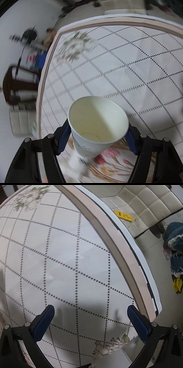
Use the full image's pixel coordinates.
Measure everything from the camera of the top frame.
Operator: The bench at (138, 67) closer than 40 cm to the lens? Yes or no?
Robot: Yes.
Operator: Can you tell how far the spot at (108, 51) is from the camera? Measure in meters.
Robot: Approximately 0.234 m.
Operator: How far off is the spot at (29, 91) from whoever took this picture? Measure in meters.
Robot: Approximately 0.834 m.
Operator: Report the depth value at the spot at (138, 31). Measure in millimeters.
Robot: Approximately 188 mm.
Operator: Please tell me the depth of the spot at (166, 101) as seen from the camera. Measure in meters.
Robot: Approximately 0.149 m.
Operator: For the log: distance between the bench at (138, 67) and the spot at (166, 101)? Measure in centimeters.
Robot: Approximately 11.4 cm.
